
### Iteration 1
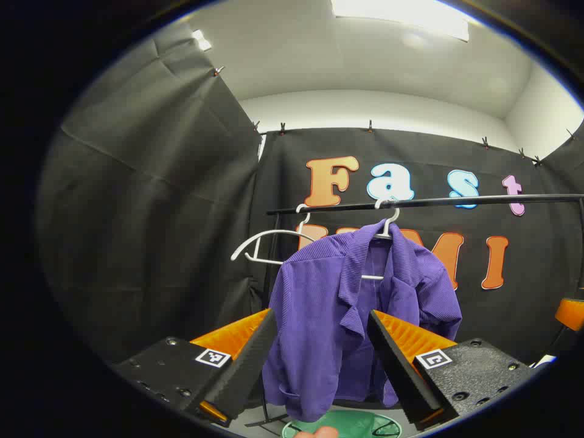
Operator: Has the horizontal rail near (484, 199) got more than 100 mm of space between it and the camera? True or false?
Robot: true
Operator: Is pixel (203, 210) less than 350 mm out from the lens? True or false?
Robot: false
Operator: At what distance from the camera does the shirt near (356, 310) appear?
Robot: About 299 mm.

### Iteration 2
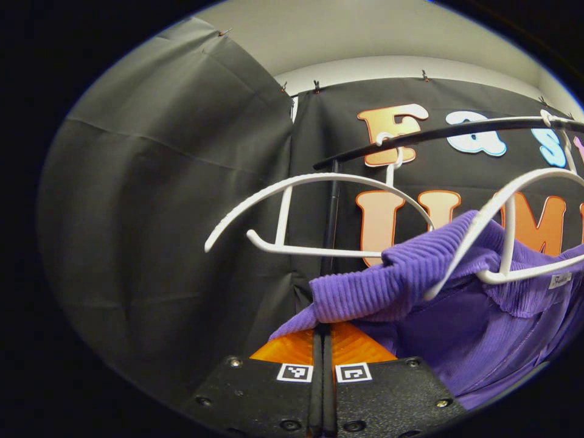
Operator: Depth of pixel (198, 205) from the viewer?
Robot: The camera is 432 mm from pixel (198, 205).
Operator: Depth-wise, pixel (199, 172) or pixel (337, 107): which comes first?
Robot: Pixel (199, 172), I think.
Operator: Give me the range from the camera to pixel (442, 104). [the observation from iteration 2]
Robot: Roughly 442 mm from the viewpoint.
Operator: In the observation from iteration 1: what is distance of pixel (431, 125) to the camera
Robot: About 1303 mm.
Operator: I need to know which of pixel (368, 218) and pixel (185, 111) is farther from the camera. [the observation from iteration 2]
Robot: Pixel (368, 218) is the farther one.
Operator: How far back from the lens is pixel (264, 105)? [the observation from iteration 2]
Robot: It's roughly 666 mm from the lens.
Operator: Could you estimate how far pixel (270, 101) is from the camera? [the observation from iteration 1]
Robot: I'd say 1984 mm.
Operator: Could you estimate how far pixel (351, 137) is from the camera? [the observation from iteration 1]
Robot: It's roughly 982 mm from the lens.
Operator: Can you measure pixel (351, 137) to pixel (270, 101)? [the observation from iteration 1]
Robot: I'd say 1621 mm.
